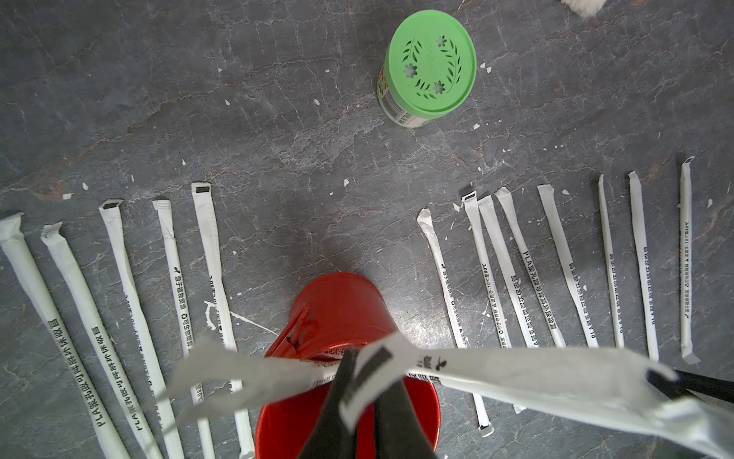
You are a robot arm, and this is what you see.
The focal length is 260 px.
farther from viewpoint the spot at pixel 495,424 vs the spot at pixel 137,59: the spot at pixel 495,424
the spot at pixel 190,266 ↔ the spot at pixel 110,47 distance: 16.7 cm
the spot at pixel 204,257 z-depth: 21.6 cm
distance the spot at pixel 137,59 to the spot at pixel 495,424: 46.0 cm
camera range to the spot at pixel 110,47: 19.5 cm
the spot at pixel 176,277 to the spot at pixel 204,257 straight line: 2.6 cm
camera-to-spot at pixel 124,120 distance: 20.0 cm
